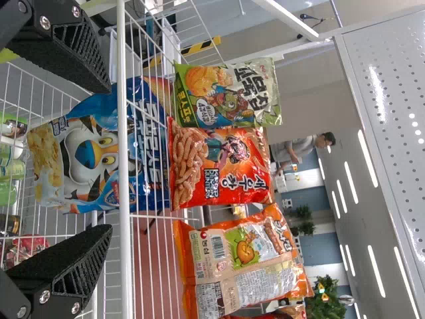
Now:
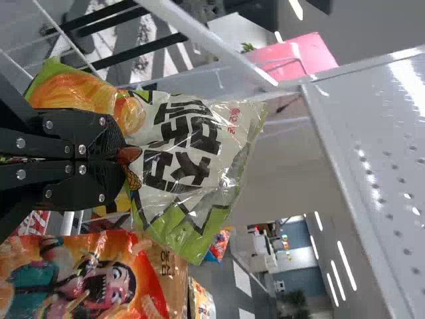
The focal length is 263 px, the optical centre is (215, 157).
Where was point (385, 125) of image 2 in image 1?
[385, 62]
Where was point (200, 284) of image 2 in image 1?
hidden
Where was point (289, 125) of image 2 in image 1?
[310, 51]
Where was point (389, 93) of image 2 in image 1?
[391, 40]
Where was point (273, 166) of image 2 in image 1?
[294, 91]
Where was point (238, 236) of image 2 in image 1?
hidden
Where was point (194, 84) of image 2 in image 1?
[216, 12]
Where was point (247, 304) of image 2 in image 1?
hidden
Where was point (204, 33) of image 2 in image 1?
[282, 9]
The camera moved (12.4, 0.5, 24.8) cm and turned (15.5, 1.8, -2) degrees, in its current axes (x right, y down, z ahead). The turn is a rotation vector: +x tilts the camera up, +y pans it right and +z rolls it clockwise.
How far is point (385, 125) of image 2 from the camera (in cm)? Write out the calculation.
Match in image 1: (385, 62)
Lens distortion: small
With the camera's turn undone = (385, 62) rotated by (-15.5, -1.8, 2) degrees = (367, 143)
Shift in x = 367 - 385 = -18 px
Pixels from centre = 367 - 215 = 152 px
Depth = (focal length * move right - pixels from centre * move ahead) / shift = (263 * 12.4 - 152 * 24.8) / (-18) = (3261.2 - 3769.6) / (-18) = -508.4 / (-18) = 28.2 cm
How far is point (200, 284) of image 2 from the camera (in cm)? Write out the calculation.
Match in image 1: hidden, so can't triangulate
Estimated depth ≈ 130.1 cm
